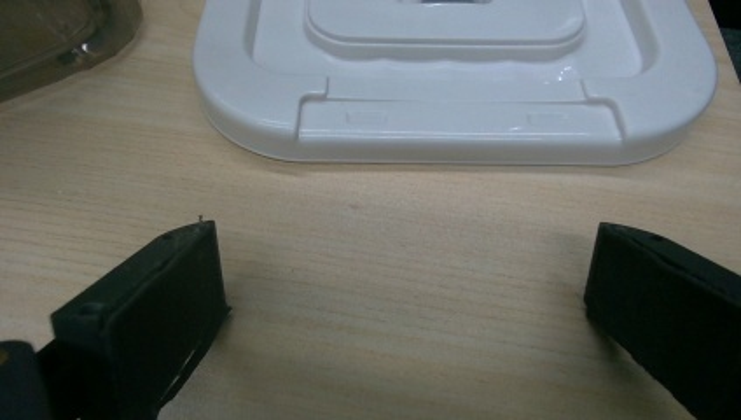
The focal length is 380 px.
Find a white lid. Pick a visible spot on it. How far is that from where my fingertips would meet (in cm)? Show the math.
Where the fingertips would meet: pixel (400, 231), depth ≈ 11.2 cm
White lid: pixel (556, 83), depth ≈ 11.6 cm
Forward = object depth - fingertip depth = 11.6 - 11.2 = 0.4 cm
Right of the fingertips ≈ 4.9 cm
Down from the fingertips ≈ -4.5 cm
Distance = √(forward² + right² + down²) = √(0.4² + 4.9² + (-4.5)²) = 6.7 cm
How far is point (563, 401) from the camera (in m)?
0.086
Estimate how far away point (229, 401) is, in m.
0.086
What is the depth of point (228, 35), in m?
0.122
